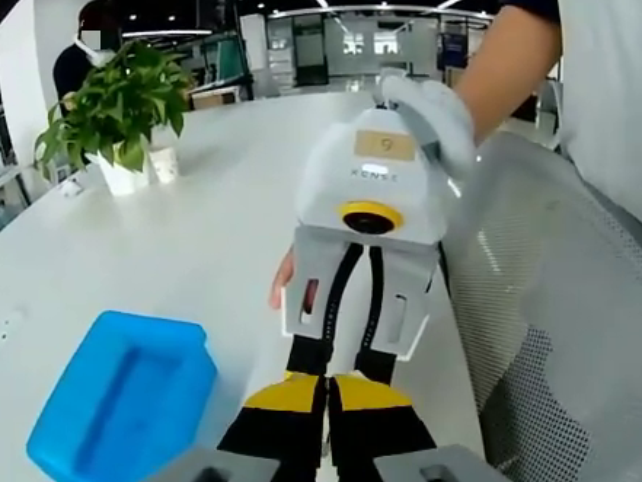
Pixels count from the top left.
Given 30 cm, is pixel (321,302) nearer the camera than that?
Yes.
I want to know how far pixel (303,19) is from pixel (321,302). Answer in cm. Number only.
624.0
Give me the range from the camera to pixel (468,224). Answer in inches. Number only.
13.0
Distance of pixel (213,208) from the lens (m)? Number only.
0.495
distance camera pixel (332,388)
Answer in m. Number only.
0.110
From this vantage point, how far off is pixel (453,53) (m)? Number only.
4.653
